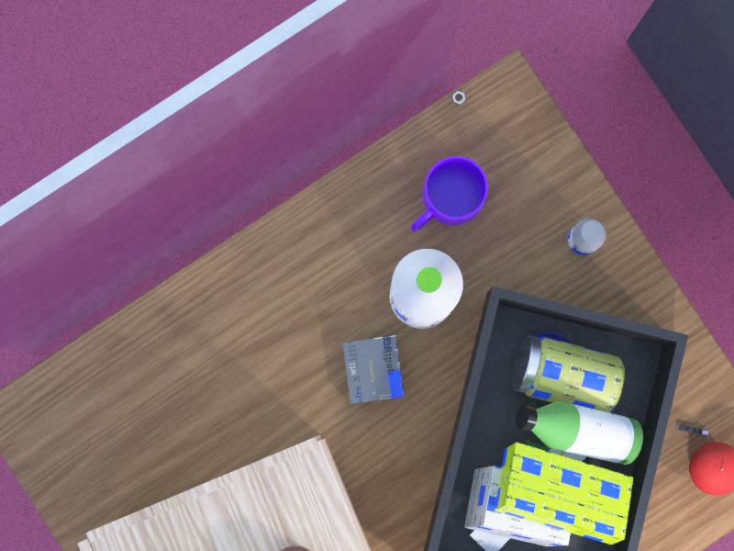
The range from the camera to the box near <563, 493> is 240 cm.
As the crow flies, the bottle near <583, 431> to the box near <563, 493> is 8 cm.
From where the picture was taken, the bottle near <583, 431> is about 241 cm away.
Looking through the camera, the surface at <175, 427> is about 255 cm away.
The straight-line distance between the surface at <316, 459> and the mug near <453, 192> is 47 cm.
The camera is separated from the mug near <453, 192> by 257 cm.
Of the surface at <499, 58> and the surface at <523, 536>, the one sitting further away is the surface at <499, 58>.
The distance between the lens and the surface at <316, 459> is 229 cm.
